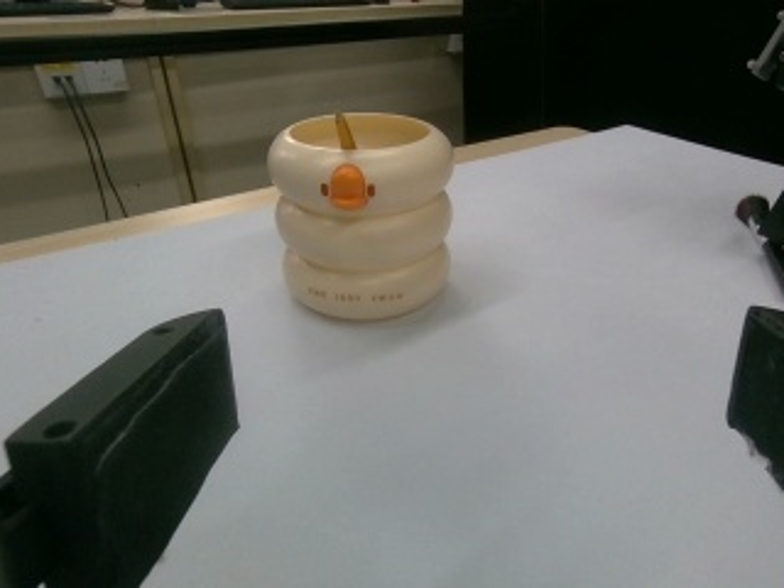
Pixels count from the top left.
Please work out how wide the cup is. Tell me briefly.

Somewhere near 9.6 centimeters.

What's the distance to the cup from the camera position? Tell me briefly.

27.2 centimeters.

